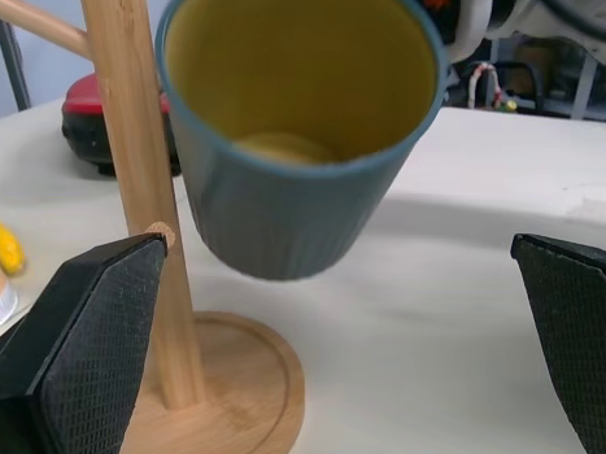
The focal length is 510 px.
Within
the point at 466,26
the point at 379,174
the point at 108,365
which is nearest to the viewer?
the point at 108,365

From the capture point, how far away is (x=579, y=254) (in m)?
0.083

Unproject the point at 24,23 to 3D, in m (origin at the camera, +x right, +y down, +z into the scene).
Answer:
(-0.092, -0.067, 0.164)

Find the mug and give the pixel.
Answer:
(296, 125)

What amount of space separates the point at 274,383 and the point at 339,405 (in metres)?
0.044

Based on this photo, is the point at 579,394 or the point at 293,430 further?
the point at 293,430

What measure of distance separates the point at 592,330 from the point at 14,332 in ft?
0.267

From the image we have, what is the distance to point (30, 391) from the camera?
2.21 inches

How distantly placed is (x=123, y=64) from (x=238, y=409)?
17.7 cm

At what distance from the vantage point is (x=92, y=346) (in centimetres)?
6.8

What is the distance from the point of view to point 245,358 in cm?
29.1

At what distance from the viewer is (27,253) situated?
413 mm

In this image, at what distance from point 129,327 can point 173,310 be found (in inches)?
5.97

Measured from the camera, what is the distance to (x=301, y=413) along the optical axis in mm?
265

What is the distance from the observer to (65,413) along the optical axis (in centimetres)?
6.1

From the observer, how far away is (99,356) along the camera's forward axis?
0.230 feet

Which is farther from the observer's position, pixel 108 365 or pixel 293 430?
pixel 293 430

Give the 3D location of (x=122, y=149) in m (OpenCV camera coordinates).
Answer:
(-0.065, -0.028, 0.184)
